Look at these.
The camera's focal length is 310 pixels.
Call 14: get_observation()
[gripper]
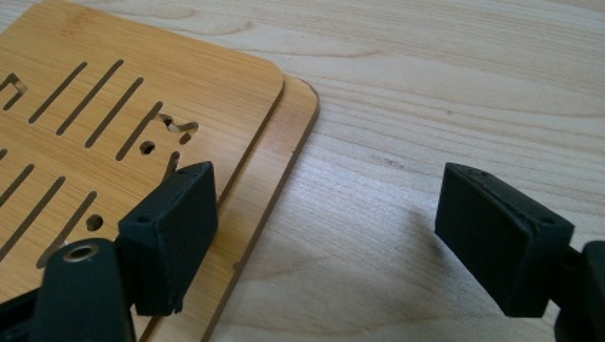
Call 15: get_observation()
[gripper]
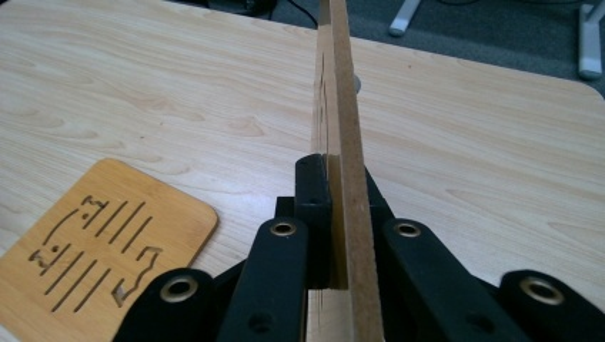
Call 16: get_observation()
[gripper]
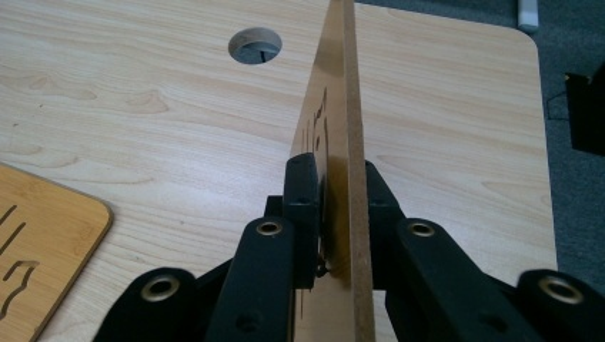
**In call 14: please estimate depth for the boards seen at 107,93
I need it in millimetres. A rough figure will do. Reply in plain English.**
The image puts the boards seen at 107,93 at a depth of 131 mm.

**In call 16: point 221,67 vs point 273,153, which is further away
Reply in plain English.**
Looking at point 221,67 and point 273,153, the one further back is point 221,67.

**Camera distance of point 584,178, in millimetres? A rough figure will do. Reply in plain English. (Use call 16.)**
In camera coordinates, point 584,178 has a depth of 932 mm.

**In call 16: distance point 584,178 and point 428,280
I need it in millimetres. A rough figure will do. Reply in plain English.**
The actual distance between point 584,178 and point 428,280 is close to 1209 mm.

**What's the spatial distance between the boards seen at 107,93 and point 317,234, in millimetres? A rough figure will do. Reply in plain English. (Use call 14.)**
The segment joining the boards seen at 107,93 and point 317,234 has a length of 107 mm.

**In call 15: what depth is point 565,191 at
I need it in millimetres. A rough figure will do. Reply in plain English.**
The distance from the camera to point 565,191 is 250 mm.

